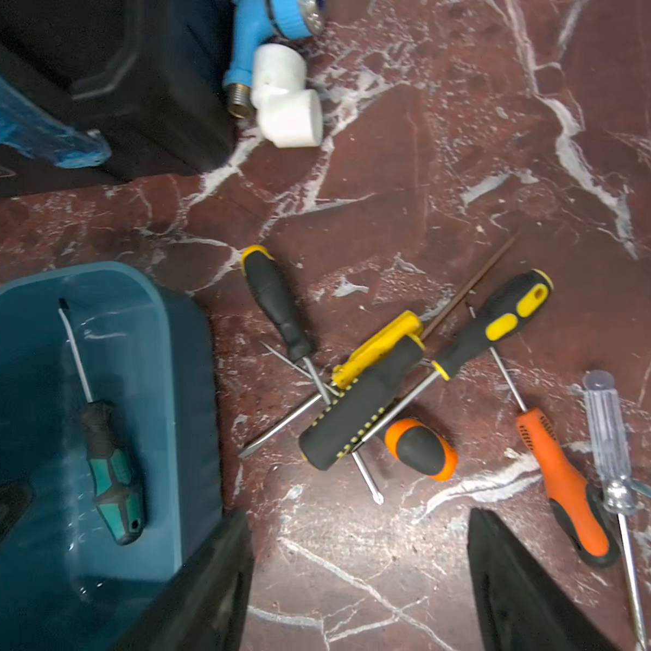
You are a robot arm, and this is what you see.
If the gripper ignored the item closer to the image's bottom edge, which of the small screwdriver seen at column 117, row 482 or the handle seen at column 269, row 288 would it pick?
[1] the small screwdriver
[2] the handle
2
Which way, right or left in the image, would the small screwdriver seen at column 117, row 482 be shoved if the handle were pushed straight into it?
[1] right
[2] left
2
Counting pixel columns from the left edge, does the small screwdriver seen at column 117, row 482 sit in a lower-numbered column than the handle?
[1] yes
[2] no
1
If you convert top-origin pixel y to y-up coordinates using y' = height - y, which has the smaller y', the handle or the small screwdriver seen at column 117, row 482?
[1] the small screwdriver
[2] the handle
1
